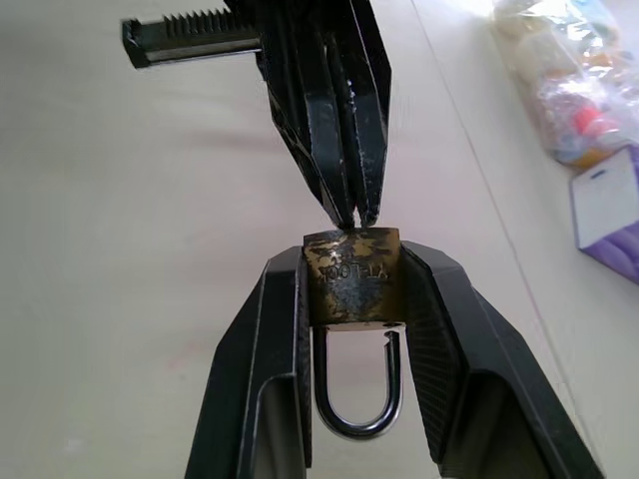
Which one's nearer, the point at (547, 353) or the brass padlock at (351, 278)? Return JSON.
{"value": "brass padlock at (351, 278)"}
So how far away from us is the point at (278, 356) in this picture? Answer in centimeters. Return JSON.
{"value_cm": 6.2}
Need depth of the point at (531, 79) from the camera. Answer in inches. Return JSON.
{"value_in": 16.1}
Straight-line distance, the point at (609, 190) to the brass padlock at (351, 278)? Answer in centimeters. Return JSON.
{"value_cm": 34.5}
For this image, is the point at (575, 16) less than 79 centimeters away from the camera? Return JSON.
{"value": true}
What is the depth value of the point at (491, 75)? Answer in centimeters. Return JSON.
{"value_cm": 41.7}
